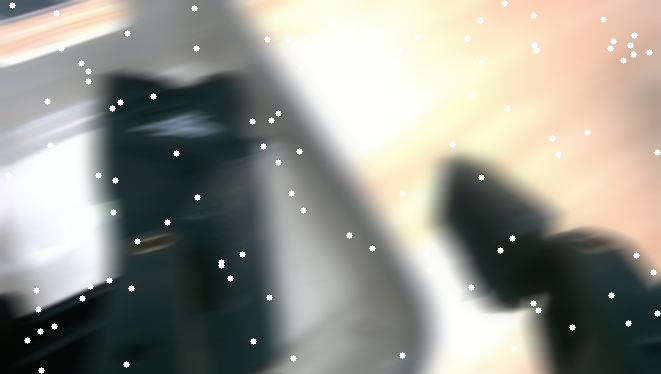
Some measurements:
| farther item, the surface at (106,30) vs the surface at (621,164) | surface at (621,164) |
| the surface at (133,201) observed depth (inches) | 9.2 |
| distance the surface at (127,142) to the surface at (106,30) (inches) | 2.9 |
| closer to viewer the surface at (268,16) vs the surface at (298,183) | surface at (298,183) |
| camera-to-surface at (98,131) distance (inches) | 9.5 |
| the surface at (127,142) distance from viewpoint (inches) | 9.6 |
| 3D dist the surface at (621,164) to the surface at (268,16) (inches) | 14.1 |
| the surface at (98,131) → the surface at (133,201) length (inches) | 2.3 |
